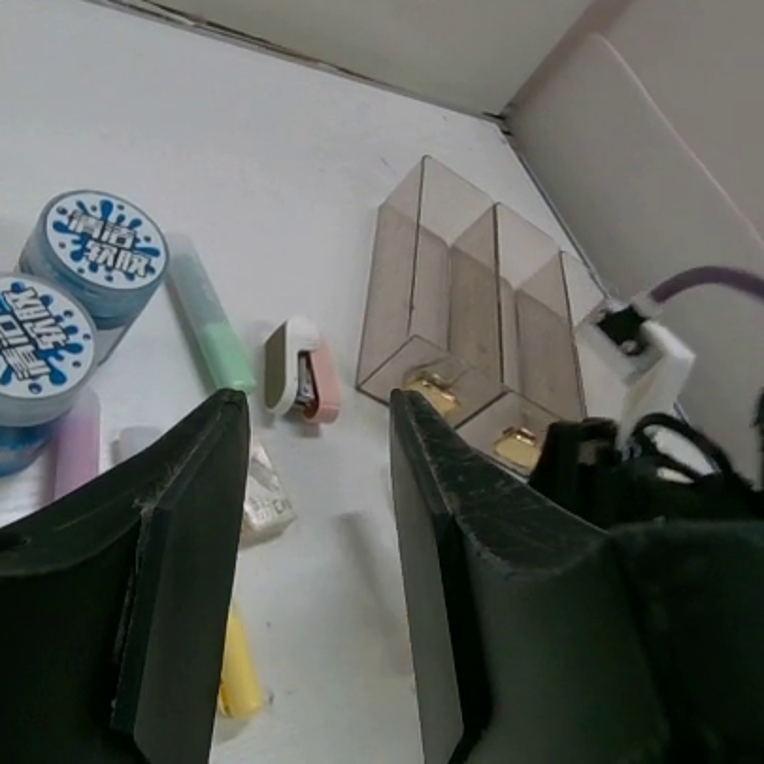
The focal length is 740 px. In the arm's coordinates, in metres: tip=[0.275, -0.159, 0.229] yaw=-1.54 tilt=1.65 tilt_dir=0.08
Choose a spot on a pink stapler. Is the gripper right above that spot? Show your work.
Pink stapler: pixel (300, 376)
Going straight down, the gripper lands at: (19, 699)
Error right in the picture ≈ 0.104 m
Error up in the picture ≈ 0.193 m
Picture right, in the arm's axes = (cos(yaw), sin(yaw)) = (cos(-1.54), sin(-1.54)) = (0.031, -1.000)
Picture up, in the arm's axes = (-sin(yaw), cos(yaw)) = (1.000, 0.031)
Move = error right · picture right + error up · picture up = 0.104 · (0.031, -1.000) + 0.193 · (1.000, 0.031) = (0.196, -0.098) m
New position = tip + move = (0.275, -0.159) + (0.196, -0.098) = (0.471, -0.257) m
Length of the move = √(0.196² + (-0.098)²) = 0.219 m
Lined up (within 0.02 m)? 0.219 ≥ 0.02, so no
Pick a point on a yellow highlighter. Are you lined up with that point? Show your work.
Yellow highlighter: pixel (242, 698)
Going straight down, the gripper lands at: (19, 699)
Error right in the picture ≈ 0.088 m
Error up in the picture ≈ 0.012 m
Picture right, in the arm's axes = (cos(yaw), sin(yaw)) = (cos(-1.54), sin(-1.54)) = (0.031, -1.000)
Picture up, in the arm's axes = (-sin(yaw), cos(yaw)) = (1.000, 0.031)
Move = error right · picture right + error up · picture up = 0.088 · (0.031, -1.000) + 0.012 · (1.000, 0.031) = (0.015, -0.088) m
New position = tip + move = (0.275, -0.159) + (0.015, -0.088) = (0.290, -0.247) m
Length of the move = √(0.015² + (-0.088)²) = 0.089 m
Lined up (within 0.02 m)? 0.089 ≥ 0.02, so no
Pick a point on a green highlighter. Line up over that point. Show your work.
Green highlighter: pixel (231, 368)
Going straight down, the gripper lands at: (19, 699)
Error right in the picture ≈ 0.060 m
Error up in the picture ≈ 0.180 m
Picture right, in the arm's axes = (cos(yaw), sin(yaw)) = (cos(-1.54), sin(-1.54)) = (0.031, -1.000)
Picture up, in the arm's axes = (-sin(yaw), cos(yaw)) = (1.000, 0.031)
Move = error right · picture right + error up · picture up = 0.060 · (0.031, -1.000) + 0.180 · (1.000, 0.031) = (0.182, -0.054) m
New position = tip + move = (0.275, -0.159) + (0.182, -0.054) = (0.457, -0.213) m
Length of the move = √(0.182² + (-0.054)²) = 0.190 m
Lined up before the move (within 0.02 m)? 0.190 ≥ 0.02, so no
